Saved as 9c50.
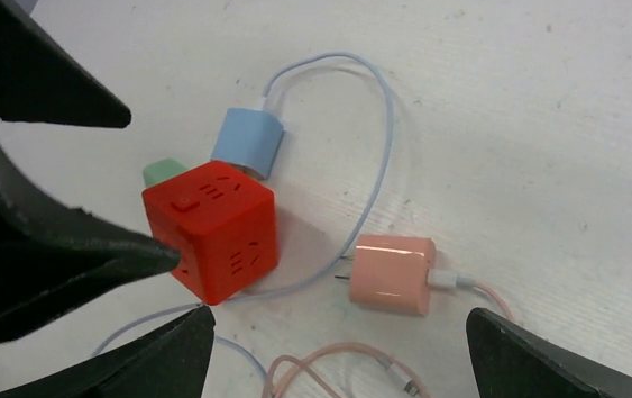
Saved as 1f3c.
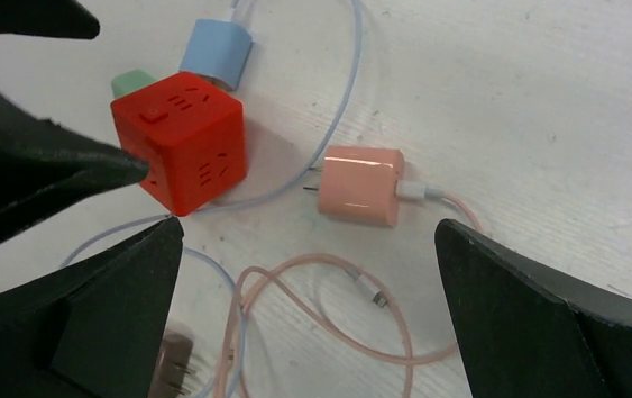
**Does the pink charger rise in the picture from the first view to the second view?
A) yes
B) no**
A) yes

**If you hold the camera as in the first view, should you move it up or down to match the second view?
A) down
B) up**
A) down

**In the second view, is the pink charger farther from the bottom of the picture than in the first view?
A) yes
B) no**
A) yes

